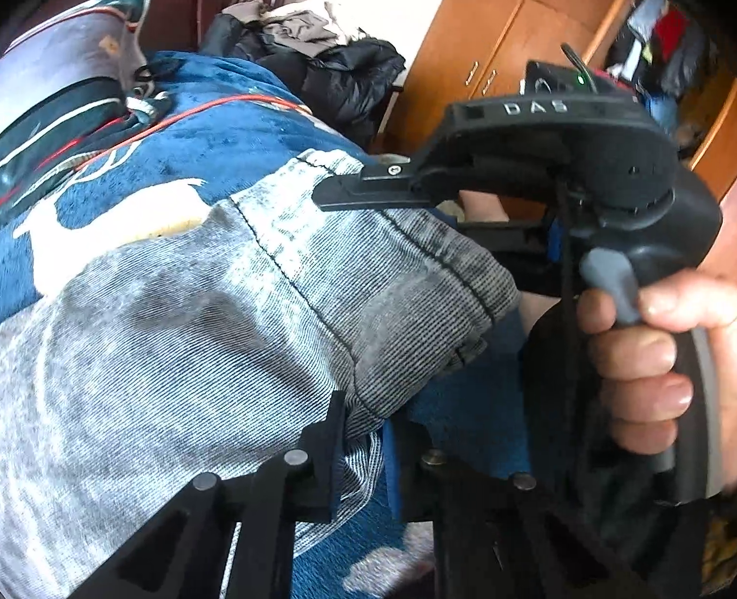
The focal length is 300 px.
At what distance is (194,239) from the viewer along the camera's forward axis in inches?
5.61

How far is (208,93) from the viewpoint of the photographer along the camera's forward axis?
0.848ft

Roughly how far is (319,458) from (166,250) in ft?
0.43

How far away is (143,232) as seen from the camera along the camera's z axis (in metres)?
0.15

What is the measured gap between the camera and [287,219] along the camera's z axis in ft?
0.50

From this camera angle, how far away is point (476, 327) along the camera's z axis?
0.10m

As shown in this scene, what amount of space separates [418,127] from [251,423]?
4.653ft

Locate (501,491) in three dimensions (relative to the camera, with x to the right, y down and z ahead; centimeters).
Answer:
(3.4, 4.7, 5.8)

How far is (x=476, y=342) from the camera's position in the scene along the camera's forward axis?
10.8 centimetres

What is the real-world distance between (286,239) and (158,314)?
0.07m

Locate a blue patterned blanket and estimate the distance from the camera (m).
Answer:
[197, 148], 0.204 m

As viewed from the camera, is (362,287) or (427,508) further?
(362,287)

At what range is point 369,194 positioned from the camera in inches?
4.62

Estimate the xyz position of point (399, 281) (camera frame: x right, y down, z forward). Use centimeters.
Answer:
(1.2, -0.7, 11.8)

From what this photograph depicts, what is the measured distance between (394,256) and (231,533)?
11.4 centimetres

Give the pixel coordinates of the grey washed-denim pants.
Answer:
(183, 338)

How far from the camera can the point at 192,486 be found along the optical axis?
0.06 metres

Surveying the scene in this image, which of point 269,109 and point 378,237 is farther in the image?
point 269,109
